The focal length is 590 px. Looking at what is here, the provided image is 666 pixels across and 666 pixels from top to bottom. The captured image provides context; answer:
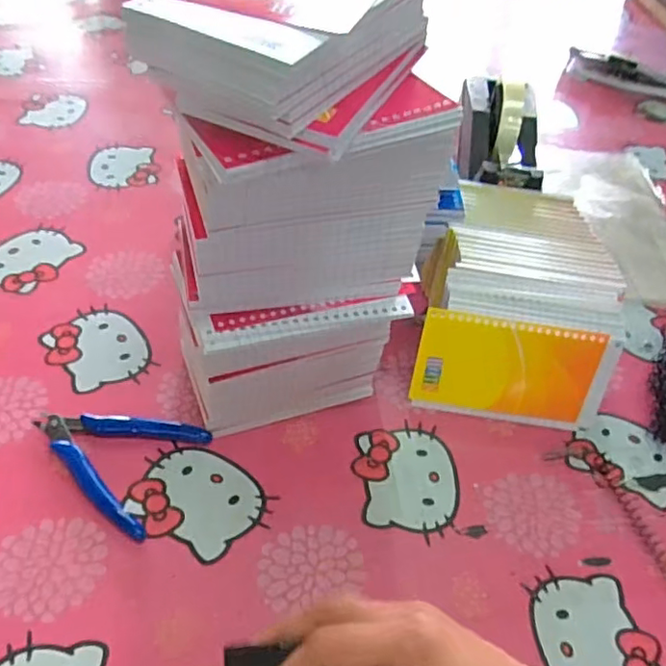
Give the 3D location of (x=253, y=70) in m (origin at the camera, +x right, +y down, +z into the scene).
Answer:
(-0.031, -0.102, 0.232)

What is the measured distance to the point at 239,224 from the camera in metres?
0.307

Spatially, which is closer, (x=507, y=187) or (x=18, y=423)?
(x=18, y=423)

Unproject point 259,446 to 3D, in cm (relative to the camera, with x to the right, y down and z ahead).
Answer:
(-5.4, 8.3, 43.3)

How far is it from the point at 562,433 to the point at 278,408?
0.221m

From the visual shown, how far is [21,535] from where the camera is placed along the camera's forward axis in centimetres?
37.8

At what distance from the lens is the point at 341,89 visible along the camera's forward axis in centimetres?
27.3

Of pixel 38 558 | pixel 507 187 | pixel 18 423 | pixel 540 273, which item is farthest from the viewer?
pixel 507 187

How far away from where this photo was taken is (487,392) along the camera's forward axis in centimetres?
45.4

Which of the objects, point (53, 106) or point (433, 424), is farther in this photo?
point (53, 106)

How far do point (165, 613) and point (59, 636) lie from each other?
0.195 ft

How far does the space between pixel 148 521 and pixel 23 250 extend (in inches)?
11.84

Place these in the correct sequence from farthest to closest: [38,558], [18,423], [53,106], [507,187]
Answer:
[53,106], [507,187], [18,423], [38,558]

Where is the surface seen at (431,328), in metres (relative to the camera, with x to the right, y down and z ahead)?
(0.072, -0.003, 0.434)

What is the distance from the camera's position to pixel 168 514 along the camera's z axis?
39.5 cm

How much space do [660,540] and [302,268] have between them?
1.002 ft

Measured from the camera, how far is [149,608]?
35.7 centimetres

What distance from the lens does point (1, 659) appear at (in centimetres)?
33.2

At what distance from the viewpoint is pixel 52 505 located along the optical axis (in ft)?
1.280

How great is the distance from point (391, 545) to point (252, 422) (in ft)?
0.435

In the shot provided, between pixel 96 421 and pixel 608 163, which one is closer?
pixel 96 421

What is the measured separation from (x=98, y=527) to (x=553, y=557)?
0.300 metres

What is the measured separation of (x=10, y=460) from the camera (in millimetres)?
409
